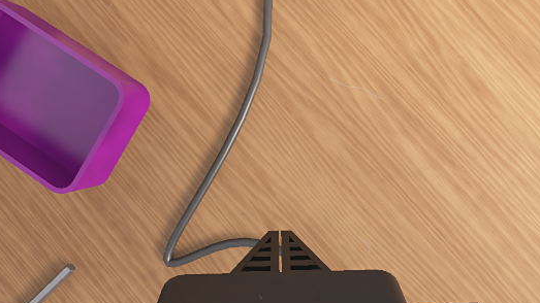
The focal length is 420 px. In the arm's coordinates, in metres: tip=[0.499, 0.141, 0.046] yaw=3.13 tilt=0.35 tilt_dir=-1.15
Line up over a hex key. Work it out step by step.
Hex key: pixel (39, 299)
Spot straight below the gripper: (302, 204)
Offset right in the picture ~ -0.164 m
Offset up in the picture ~ -0.059 m
Picture right, in the arm's axes = (cos(yaw), sin(yaw)) = (cos(3.13), sin(3.13)) = (-1.000, 0.012)
Picture up, in the arm's axes = (-sin(yaw), cos(yaw)) = (-0.012, -1.000)
Move = offset right * picture right + offset up * picture up = -0.164 * (-1.000, 0.012) + (-0.059) * (-0.012, -1.000) = (0.165, 0.057) m
Goal = tip + move = (0.499, 0.141) + (0.165, 0.057) = (0.664, 0.198) m
Length of the move = sqrt(0.165**2 + 0.057**2) = 0.175 m
Lined up to begin with (within 0.02 m)? 0.175 >= 0.02, so no
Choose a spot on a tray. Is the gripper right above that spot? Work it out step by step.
Tray: pixel (41, 95)
Spot straight below the gripper: (302, 204)
Offset right in the picture ~ -0.159 m
Offset up in the picture ~ 0.067 m
Picture right, in the arm's axes = (cos(yaw), sin(yaw)) = (cos(3.13), sin(3.13)) = (-1.000, 0.012)
Picture up, in the arm's axes = (-sin(yaw), cos(yaw)) = (-0.012, -1.000)
Move = offset right * picture right + offset up * picture up = -0.159 * (-1.000, 0.012) + 0.067 * (-0.012, -1.000) = (0.158, -0.069) m
Goal = tip + move = (0.499, 0.141) + (0.158, -0.069) = (0.657, 0.072) m
Length of the move = sqrt(0.158**2 + (-0.069)**2) = 0.172 m
Lined up (within 0.02 m)? 0.172 >= 0.02, so no
